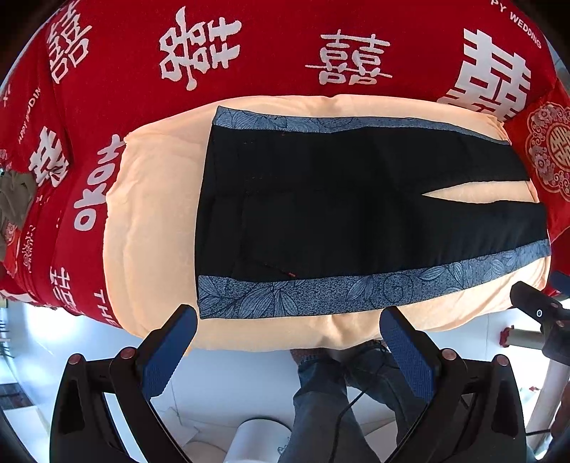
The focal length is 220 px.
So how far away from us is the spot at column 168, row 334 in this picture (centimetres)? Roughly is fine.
Around 8 centimetres.
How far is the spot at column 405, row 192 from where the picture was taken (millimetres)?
The depth is 308 millimetres.
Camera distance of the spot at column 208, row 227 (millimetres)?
About 297 millimetres.
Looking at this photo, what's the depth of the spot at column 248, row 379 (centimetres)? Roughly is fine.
Depth: 70 centimetres.
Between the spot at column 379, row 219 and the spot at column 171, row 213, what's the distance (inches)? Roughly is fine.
About 13 inches, straight-line.
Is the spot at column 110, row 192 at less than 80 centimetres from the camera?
yep
